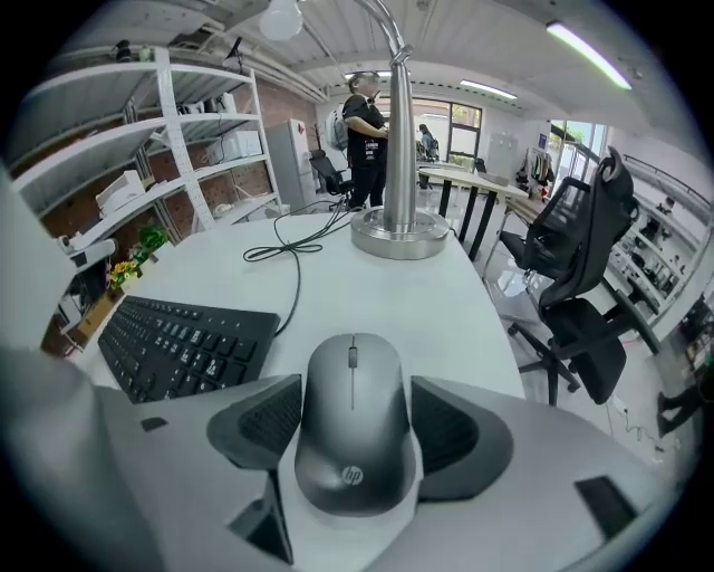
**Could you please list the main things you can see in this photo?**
I can see a computer mouse, a black keyboard, a gripper, a white table, a metal pole, black cables, shelves, office chairs and people.

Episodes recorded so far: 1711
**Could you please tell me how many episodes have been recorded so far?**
1711 episodes.

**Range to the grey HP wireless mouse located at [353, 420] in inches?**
Roughly 2.8 inches from the viewpoint.

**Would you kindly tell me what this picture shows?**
It is a wide-angle view of a gripper around a computer mouse on a white table, with a workspace and people in the background.

